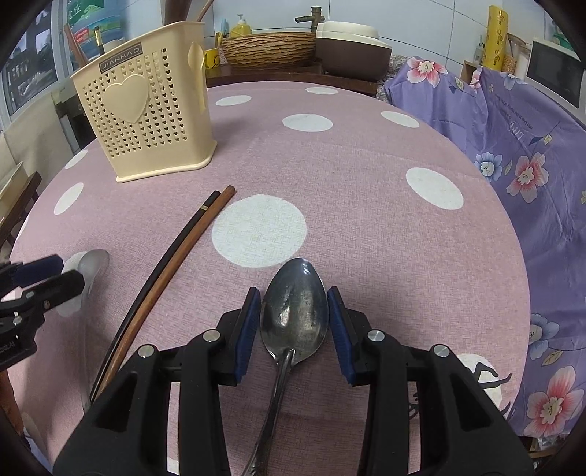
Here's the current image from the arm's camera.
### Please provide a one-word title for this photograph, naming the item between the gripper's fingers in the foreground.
Spoon

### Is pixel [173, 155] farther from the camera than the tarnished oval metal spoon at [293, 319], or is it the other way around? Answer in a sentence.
Of pixel [173, 155] and the tarnished oval metal spoon at [293, 319], the one farther from the camera is pixel [173, 155].

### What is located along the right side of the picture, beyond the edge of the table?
Purple floral fabric

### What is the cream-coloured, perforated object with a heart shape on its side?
It is a plastic basket-like container holding some long-handled items.

